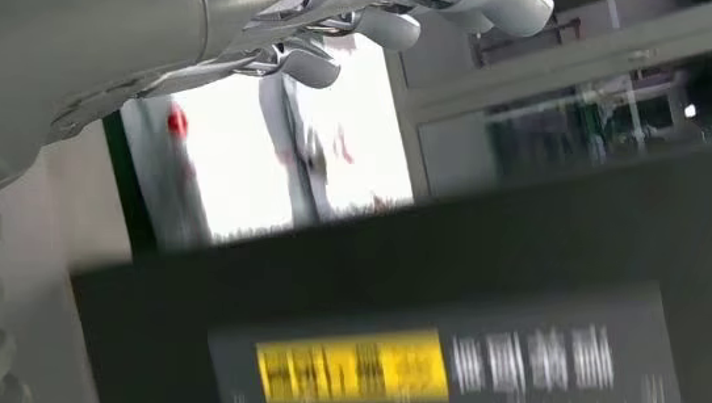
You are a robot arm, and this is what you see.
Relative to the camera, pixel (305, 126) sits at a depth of forty-five centimetres.
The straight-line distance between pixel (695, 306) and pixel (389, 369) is eleven centimetres.
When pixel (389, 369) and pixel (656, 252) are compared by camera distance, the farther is pixel (389, 369).
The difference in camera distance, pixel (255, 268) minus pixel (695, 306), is eight centimetres.
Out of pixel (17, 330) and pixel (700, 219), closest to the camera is pixel (700, 219).
